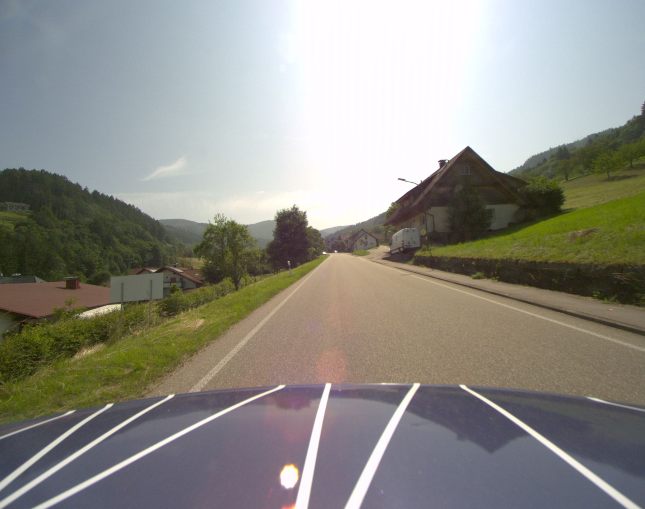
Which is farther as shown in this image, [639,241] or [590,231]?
[590,231]

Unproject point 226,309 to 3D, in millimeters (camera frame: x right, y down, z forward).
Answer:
(-2936, 1691, 8058)

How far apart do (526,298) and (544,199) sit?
105 ft

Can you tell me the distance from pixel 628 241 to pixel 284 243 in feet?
131

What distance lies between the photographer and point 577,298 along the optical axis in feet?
22.7

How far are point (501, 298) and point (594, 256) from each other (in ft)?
8.23

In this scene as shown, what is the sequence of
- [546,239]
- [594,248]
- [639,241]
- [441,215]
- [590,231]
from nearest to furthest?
[639,241] → [594,248] → [590,231] → [546,239] → [441,215]

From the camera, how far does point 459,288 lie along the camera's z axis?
34.3 feet

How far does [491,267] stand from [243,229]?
2256 centimetres

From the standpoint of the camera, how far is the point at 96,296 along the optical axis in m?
33.8

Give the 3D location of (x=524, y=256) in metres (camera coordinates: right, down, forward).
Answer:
(7.42, 0.07, 9.42)

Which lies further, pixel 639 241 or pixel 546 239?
pixel 546 239

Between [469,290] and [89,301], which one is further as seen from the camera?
[89,301]

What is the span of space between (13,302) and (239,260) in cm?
2026

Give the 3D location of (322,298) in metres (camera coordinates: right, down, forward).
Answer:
(0.00, 1.61, 9.55)

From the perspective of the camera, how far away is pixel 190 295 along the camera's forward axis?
27.3 meters

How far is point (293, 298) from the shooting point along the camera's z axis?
387 inches

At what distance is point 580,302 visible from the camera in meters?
6.70

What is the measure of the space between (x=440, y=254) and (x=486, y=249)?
4536mm

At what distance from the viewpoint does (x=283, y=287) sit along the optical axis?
39.8 feet

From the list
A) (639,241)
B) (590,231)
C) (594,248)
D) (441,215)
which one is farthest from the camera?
(441,215)

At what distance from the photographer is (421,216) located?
32.6 metres

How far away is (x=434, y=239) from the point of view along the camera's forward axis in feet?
97.4
